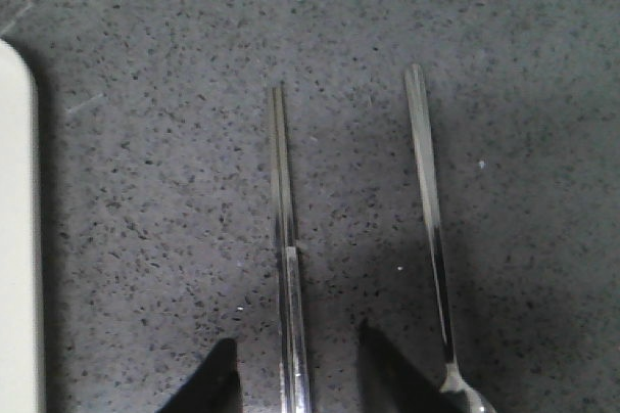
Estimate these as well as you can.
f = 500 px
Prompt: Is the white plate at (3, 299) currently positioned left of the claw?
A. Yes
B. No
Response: A

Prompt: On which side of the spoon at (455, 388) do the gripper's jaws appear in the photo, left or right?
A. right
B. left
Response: B

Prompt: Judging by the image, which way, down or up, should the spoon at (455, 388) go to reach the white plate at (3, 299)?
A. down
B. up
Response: B

